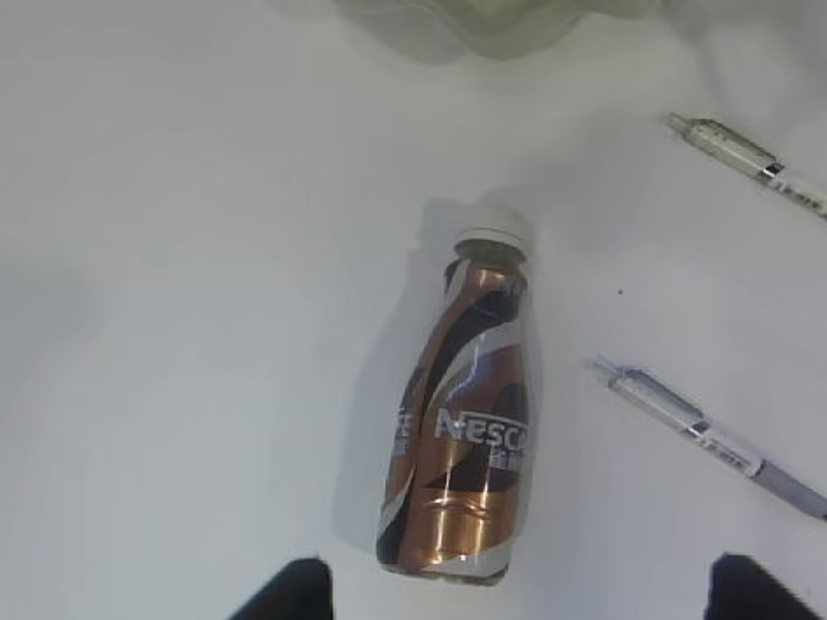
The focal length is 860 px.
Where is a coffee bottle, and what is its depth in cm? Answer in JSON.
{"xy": [465, 422], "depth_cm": 35.0}
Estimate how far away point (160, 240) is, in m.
0.394
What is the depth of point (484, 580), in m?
0.351
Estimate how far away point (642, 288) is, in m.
0.426
